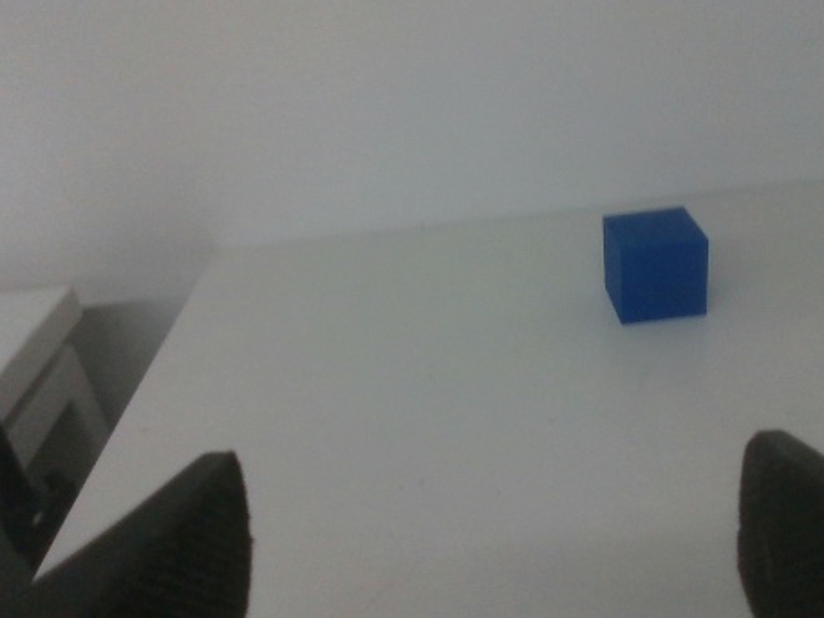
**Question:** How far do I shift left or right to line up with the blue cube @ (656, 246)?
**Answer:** right by 10.0 cm

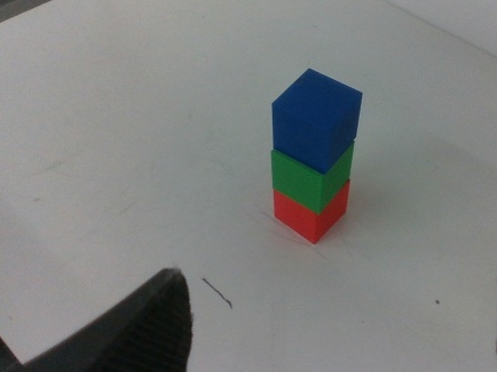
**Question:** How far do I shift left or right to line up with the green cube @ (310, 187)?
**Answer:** left by 1.3 cm

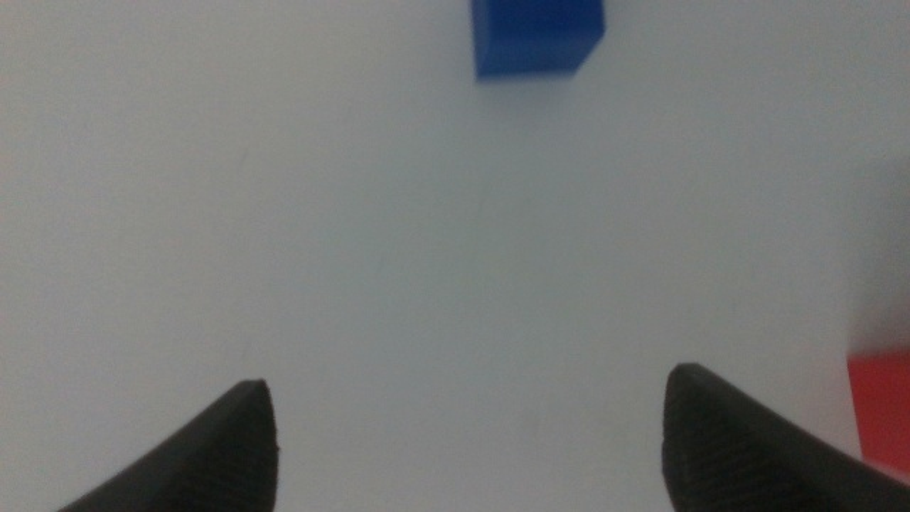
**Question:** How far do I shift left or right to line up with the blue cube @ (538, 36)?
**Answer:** right by 3.2 cm

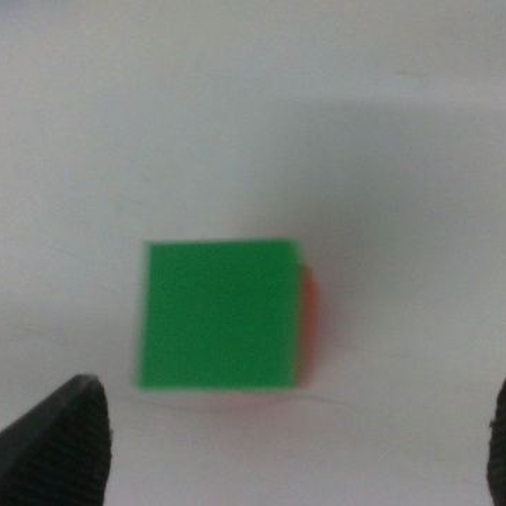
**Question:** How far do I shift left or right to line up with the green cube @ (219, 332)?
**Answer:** left by 2.0 cm

